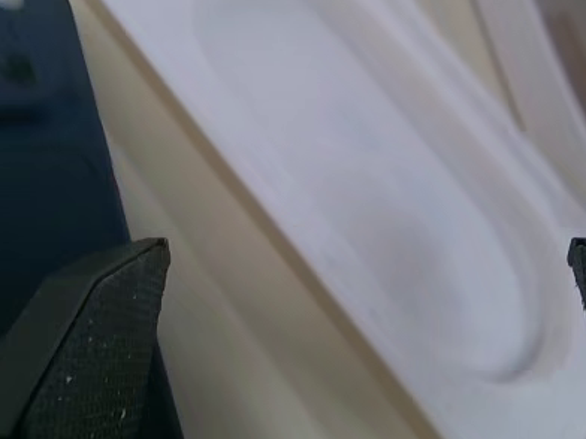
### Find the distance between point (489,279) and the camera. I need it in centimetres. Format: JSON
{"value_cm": 16.3}

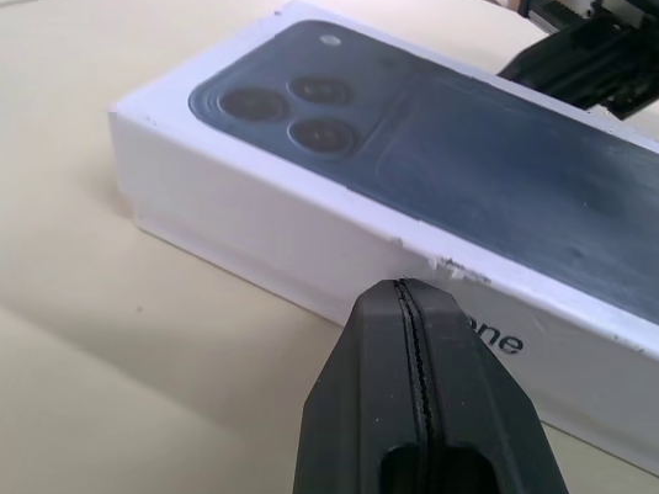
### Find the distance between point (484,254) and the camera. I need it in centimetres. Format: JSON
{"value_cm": 9.3}

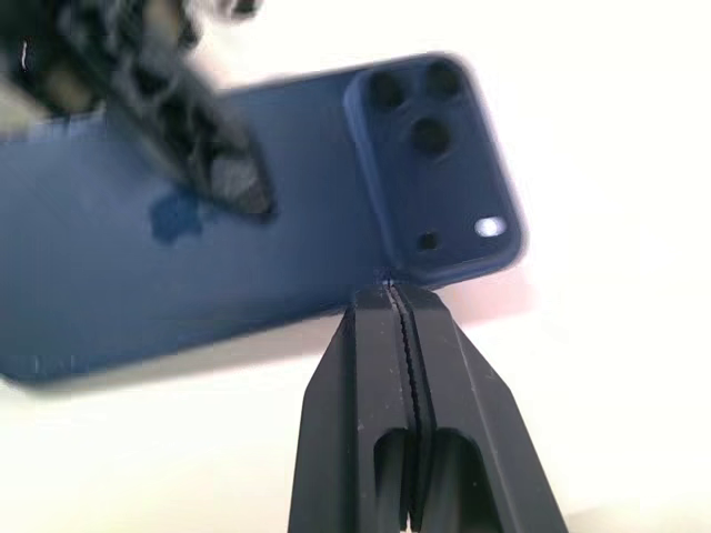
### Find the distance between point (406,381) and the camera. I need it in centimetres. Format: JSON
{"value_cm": 6.5}

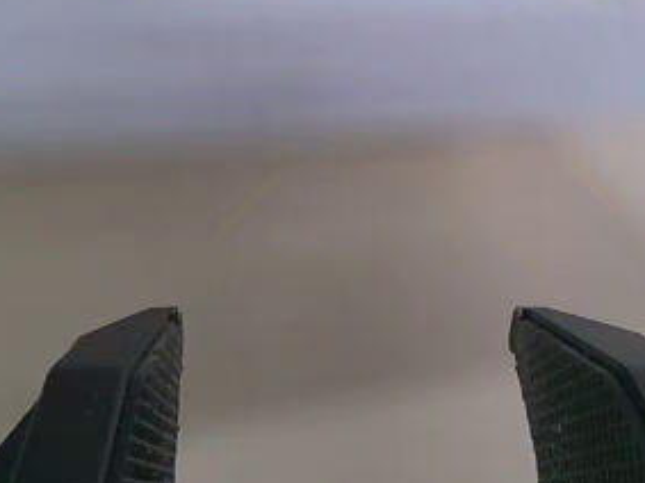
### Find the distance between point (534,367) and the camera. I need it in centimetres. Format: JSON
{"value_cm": 9.8}

